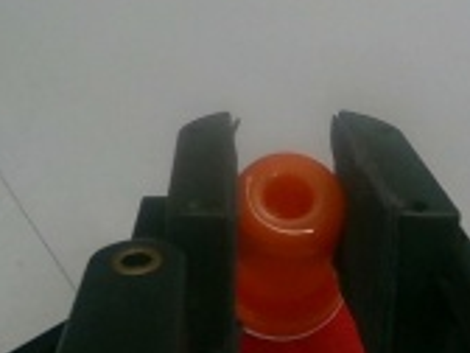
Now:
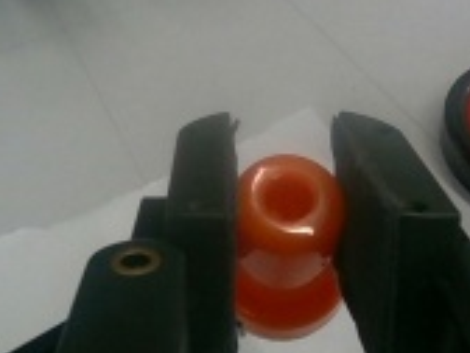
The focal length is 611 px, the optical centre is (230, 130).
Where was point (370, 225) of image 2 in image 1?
on the gripper
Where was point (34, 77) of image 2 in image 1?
out of view
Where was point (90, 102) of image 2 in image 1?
out of view
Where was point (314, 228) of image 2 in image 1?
moved
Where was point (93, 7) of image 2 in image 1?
out of view
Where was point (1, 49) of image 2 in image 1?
out of view
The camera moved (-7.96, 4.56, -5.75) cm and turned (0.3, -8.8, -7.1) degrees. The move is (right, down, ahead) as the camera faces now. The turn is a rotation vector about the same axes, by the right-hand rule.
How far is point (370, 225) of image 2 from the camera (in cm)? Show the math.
In image 1: it moves with the camera, so can't triangulate
Estimated depth ≈ 7.8 cm
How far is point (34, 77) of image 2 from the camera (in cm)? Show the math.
In image 1: out of view, so can't triangulate
Estimated depth ≈ 24.4 cm
